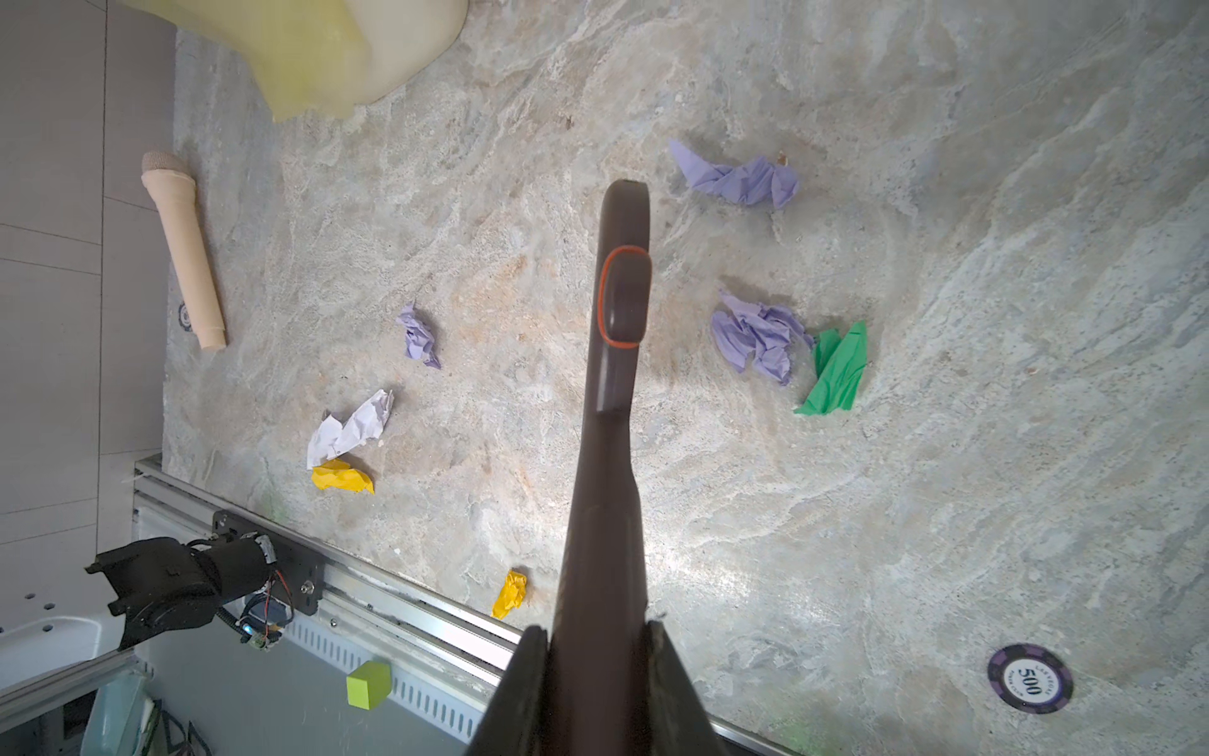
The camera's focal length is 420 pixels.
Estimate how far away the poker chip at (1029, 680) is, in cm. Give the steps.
Real size ≈ 4.0 cm
Opposite edges: (1016, 708), (1045, 649)
Size in pixels = √((1045 − 1016)² + (708 − 649)²) = 66 px
Distance from the camera = focal length × real size ÷ size in pixels = 420 × 4.0 ÷ 66 = 25.5 cm
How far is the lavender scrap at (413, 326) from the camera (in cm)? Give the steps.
Real size ≈ 6.2 cm
Opposite edges: (407, 305), (426, 365)
Size in pixels = √((426 − 407)² + (365 − 305)²) = 63 px
Distance from the camera = focal length × real size ÷ size in pixels = 420 × 6.2 ÷ 63 = 41.3 cm
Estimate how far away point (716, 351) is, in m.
0.328
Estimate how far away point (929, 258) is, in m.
0.276
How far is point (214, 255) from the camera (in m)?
0.552
